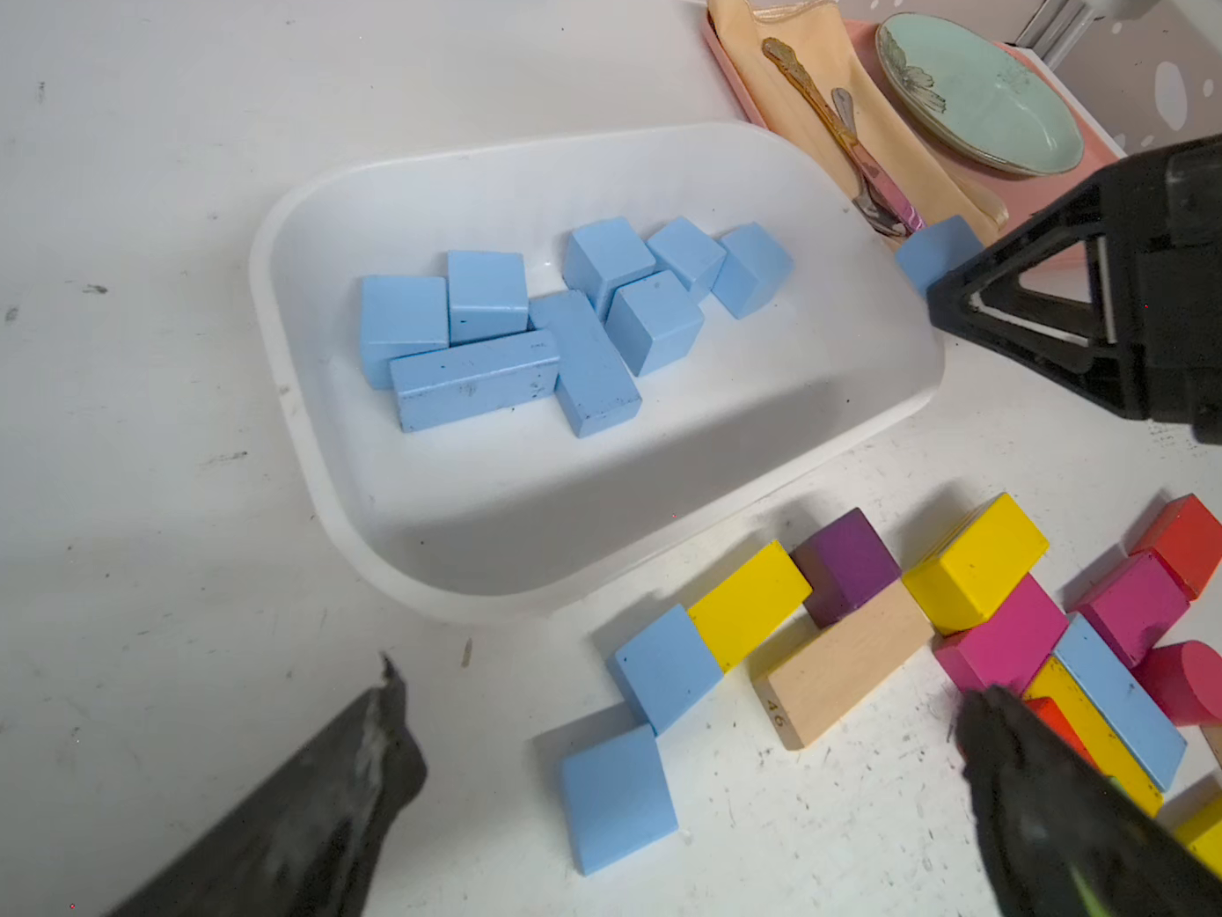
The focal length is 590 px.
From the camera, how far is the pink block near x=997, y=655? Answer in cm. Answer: Approximately 24 centimeters.
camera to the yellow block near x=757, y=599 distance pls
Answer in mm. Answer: Approximately 227 millimeters.
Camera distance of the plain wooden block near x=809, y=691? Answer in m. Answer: Approximately 0.21 meters.
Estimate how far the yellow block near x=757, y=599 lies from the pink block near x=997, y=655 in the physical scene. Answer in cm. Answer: Approximately 11 centimeters.
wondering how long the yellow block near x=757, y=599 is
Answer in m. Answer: Approximately 0.05 meters.
